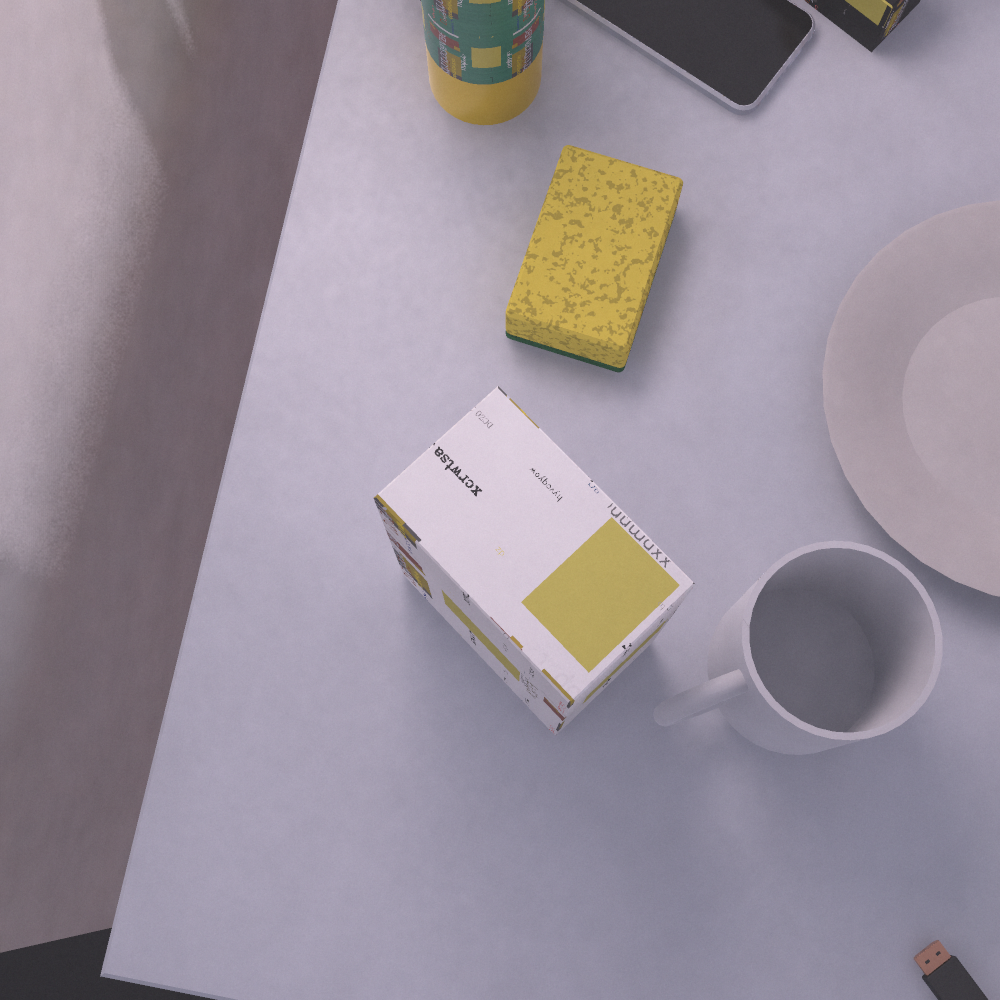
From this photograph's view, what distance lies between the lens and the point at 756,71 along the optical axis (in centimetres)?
71.7

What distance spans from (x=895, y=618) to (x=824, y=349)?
15.6 centimetres

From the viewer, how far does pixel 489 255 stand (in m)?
0.701

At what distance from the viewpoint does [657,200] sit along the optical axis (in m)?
0.672

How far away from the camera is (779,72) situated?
71.7 cm

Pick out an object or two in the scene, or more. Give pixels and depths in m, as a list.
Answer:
- mug (820, 652): 0.647 m

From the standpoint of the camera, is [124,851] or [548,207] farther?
[124,851]

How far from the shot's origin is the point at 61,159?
0.599m

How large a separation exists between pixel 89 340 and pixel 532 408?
22.1 cm

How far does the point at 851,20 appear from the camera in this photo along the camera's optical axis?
28.32 inches

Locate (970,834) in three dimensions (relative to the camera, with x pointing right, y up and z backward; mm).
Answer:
(218, -155, -631)

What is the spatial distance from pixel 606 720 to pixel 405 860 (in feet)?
0.373

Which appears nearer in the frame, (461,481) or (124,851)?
(461,481)

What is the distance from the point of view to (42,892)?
0.748 meters

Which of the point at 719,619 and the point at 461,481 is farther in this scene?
the point at 719,619

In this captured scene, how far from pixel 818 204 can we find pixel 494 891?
0.382 m

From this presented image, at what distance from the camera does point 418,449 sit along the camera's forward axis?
26.63 inches

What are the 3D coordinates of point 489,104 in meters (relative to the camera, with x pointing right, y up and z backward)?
(-0.005, 0.203, -0.699)
